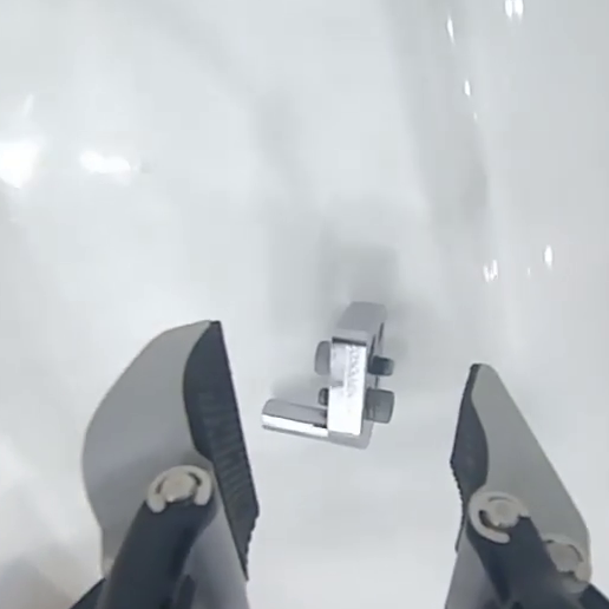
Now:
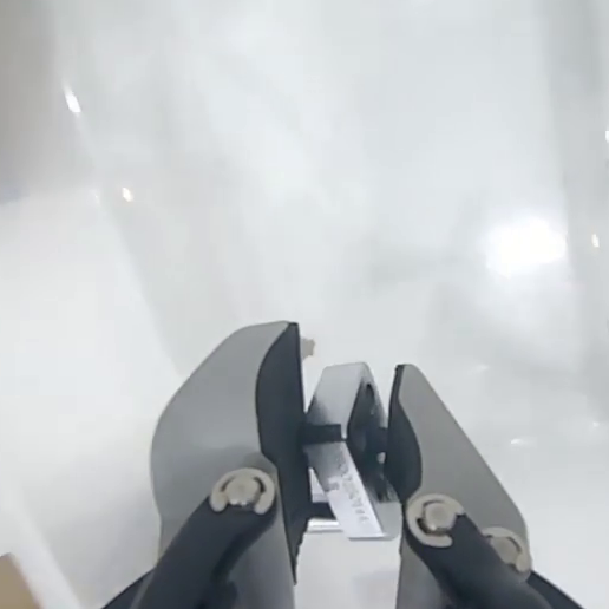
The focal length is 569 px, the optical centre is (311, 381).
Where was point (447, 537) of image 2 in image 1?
on the gripper
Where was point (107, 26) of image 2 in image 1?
out of view
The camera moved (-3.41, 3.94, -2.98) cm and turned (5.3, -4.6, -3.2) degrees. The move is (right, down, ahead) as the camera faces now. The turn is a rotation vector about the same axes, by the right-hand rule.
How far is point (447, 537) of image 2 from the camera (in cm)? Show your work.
Match in image 1: it moves with the camera, so can't triangulate
Estimated depth ≈ 8.8 cm
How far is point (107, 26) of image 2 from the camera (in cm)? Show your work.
Match in image 1: out of view, so can't triangulate
Estimated depth ≈ 17.7 cm
